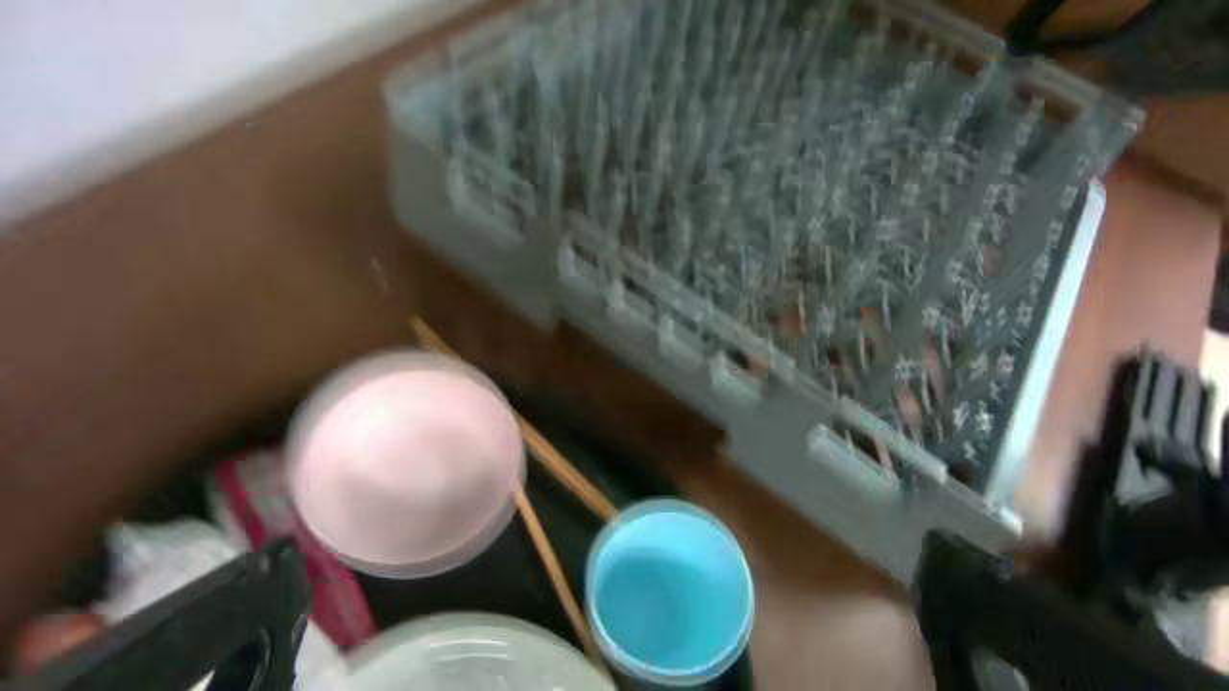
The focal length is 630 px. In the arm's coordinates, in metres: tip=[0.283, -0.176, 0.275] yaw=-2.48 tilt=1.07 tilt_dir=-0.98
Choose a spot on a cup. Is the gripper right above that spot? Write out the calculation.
Cup: at (669, 590)
Where the gripper would land: below the picture
Error right in the picture ≈ 0.062 m
Error up in the picture ≈ 0.057 m
Picture right, in the arm's axes = (cos(yaw), sin(yaw)) = (cos(-2.48), sin(-2.48)) = (-0.789, -0.614)
Picture up, in the arm's axes = (-sin(yaw), cos(yaw)) = (0.614, -0.789)
Move = error right × picture right + error up × picture up = 0.062 × (-0.789, -0.614) + 0.057 × (0.614, -0.789) = (-0.014, -0.083) m
Goal = tip + move = (0.283, -0.176) + (-0.014, -0.083) = (0.269, -0.259) m
Distance to move = √((-0.014)² + (-0.083)²) = 0.084 m
Lined up (within 0.02 m)? 0.084 ≥ 0.02, so no
